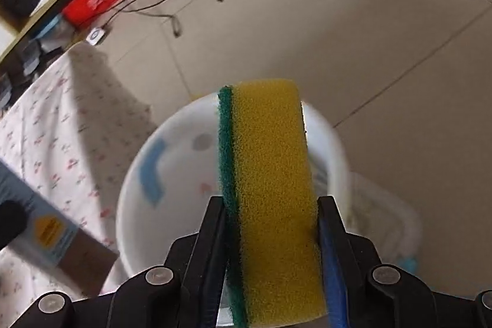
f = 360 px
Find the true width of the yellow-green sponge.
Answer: 2.7 cm
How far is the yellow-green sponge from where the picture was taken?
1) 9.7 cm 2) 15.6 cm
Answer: 1
